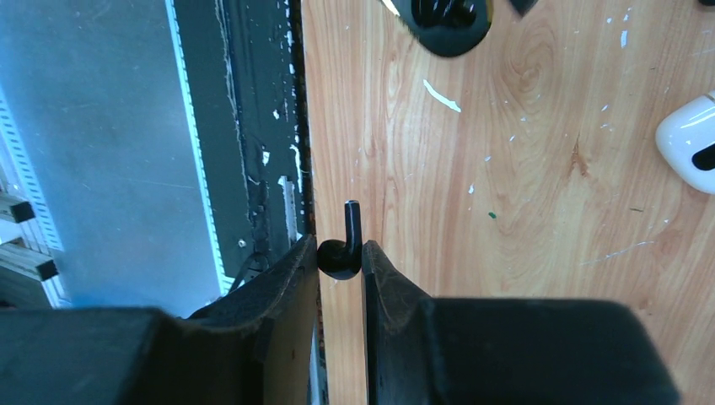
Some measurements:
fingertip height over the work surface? 14.9 cm
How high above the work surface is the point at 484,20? 15.6 cm
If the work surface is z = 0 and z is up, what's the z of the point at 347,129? 0.0 cm
